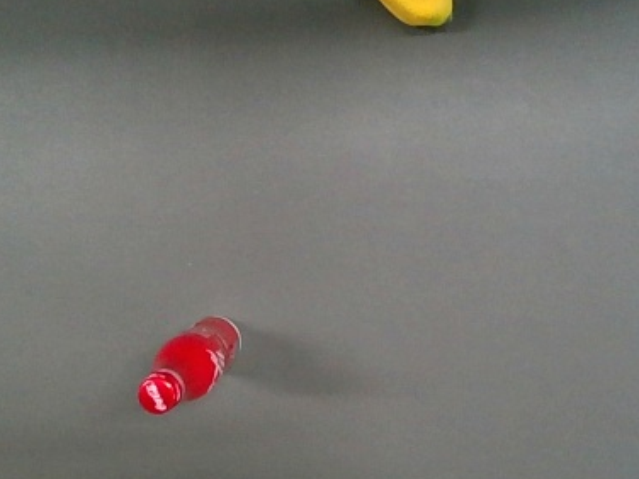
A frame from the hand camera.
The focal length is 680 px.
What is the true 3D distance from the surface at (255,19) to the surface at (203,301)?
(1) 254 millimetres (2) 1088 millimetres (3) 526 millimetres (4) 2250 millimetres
1
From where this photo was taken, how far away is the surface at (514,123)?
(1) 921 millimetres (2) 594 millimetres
2
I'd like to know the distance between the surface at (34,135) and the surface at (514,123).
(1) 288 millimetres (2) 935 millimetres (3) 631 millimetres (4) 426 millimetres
4
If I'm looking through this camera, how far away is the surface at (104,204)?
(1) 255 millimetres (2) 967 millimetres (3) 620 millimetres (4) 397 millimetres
3
